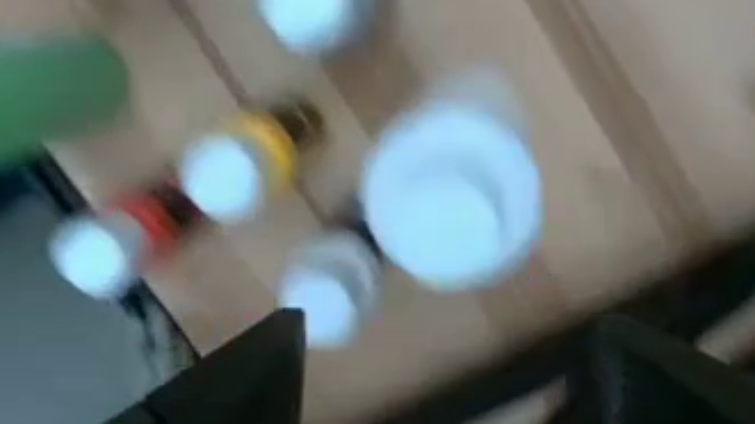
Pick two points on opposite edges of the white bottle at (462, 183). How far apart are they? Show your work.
True size ≈ 4.8 cm
Endpoints: (365, 210), (537, 164)
Apparent size = √((537 − 365)² + (210 − 164)²) = 178 px
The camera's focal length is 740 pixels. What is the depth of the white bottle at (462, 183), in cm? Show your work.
Distance from the camera = focal length × true size / apparent size = 740 × 4.8 / 178 = 20.0 cm
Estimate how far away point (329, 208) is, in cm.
35.5
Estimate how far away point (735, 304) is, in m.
0.306
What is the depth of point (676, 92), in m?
0.316
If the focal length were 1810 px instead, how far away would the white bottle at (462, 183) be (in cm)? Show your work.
Distance from the camera = focal length × true size / apparent size = 1810 × 4.8 / 178 = 48.8 cm
